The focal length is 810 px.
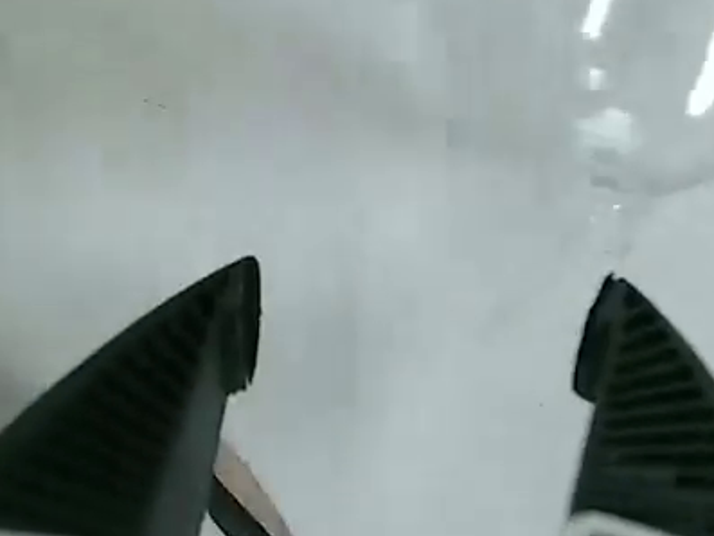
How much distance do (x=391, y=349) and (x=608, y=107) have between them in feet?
0.24

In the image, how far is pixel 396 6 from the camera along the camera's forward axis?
6.32 inches

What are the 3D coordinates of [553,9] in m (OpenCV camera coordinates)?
(0.039, -0.052, 0.162)

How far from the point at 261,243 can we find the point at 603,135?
0.257ft

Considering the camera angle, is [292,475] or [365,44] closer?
[365,44]

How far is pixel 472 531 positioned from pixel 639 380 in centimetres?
12.8

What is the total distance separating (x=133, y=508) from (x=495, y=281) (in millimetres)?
118

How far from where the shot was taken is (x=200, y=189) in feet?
0.58

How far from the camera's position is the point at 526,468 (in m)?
0.21

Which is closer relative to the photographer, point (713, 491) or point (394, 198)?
point (713, 491)

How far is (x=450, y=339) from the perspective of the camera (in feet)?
0.64

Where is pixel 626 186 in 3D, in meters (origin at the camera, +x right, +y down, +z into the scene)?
(0.059, -0.018, 0.179)

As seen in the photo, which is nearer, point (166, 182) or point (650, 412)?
point (650, 412)

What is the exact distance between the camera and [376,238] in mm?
184

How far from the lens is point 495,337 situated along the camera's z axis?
196 millimetres

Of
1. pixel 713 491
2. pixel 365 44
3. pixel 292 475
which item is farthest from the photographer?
pixel 292 475

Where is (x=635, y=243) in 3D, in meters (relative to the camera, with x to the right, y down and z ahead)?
(0.062, -0.006, 0.186)

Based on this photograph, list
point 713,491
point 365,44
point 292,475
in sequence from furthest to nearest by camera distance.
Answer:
point 292,475
point 365,44
point 713,491

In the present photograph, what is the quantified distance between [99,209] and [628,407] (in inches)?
4.81

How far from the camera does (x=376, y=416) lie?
205mm

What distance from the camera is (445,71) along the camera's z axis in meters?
0.17

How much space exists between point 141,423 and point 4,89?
0.10 metres

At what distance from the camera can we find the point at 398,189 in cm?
17.9
